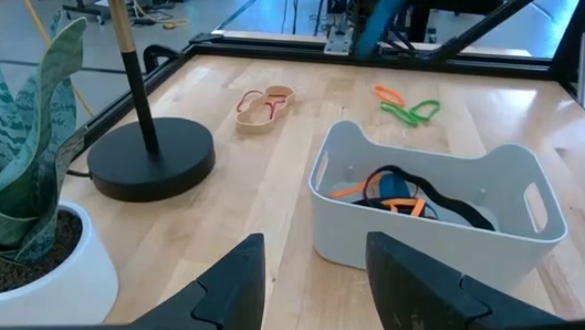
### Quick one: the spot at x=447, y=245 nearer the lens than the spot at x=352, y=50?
Yes.

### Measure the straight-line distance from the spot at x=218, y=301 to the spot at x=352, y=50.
Close to 74.3 cm.

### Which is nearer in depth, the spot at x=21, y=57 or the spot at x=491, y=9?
That's the spot at x=491, y=9.

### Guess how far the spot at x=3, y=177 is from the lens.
It's about 17.9 cm away.

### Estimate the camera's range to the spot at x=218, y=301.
I'd estimate 6.3 cm.

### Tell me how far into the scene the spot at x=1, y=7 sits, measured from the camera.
It's about 414.2 cm away.

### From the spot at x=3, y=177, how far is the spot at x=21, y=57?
Straight line: 363.1 cm.

